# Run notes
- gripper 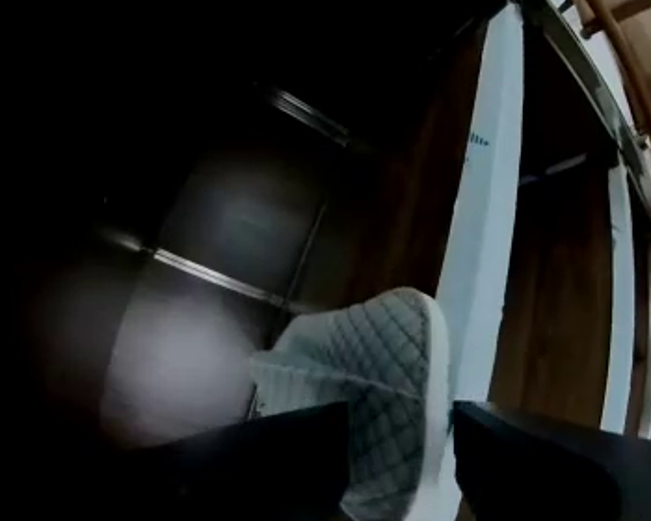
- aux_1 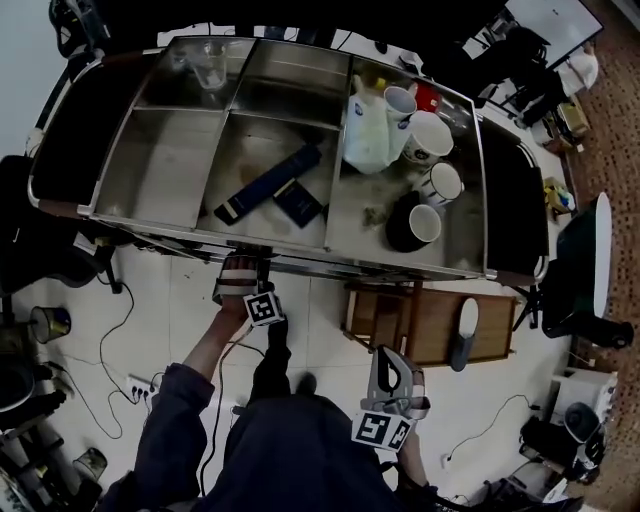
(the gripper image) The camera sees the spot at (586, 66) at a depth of 21.3 cm.
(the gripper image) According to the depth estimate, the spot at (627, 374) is 18.3 cm from the camera.
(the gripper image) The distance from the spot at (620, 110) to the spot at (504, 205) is 36.7 cm.
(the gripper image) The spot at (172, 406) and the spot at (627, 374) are 64.7 cm apart.
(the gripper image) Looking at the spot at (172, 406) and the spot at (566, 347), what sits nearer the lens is the spot at (566, 347).
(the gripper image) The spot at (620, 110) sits 22.8 cm from the camera.
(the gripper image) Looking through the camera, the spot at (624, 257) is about 23.0 cm away.
